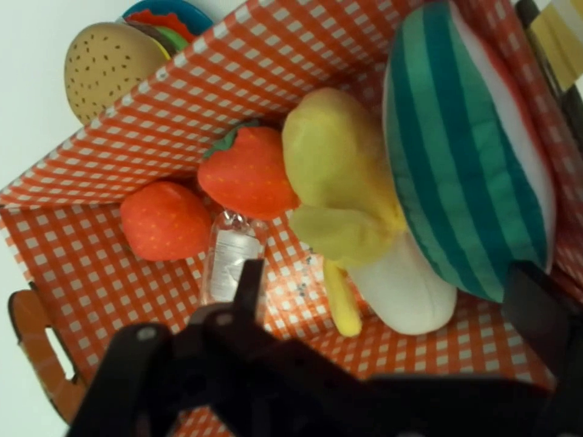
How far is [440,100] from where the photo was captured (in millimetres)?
149

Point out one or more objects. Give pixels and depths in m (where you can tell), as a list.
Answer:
- striped watermelon toy (452, 151): 0.150 m
- clear bottle (233, 254)
- red checkered basket (245, 67): 0.178 m

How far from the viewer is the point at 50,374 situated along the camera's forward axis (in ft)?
0.717

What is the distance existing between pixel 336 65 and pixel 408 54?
0.054 m

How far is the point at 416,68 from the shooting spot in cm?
15.4

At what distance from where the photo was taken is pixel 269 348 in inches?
3.84

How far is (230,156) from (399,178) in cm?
9.7

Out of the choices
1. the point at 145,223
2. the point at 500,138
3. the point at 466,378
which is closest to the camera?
the point at 466,378

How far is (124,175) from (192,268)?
93 millimetres

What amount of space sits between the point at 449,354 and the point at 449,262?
6.0 centimetres

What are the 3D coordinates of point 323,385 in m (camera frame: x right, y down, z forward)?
(0.006, 0.032, 0.085)

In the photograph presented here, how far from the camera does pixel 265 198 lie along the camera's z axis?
0.233 meters

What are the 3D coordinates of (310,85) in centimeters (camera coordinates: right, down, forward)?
(0.9, -6.4, 21.5)

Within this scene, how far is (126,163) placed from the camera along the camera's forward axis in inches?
9.02

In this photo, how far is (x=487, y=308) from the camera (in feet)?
0.720

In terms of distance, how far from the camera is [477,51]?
0.148 meters

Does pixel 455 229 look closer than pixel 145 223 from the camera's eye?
Yes

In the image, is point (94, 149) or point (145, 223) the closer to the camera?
point (94, 149)
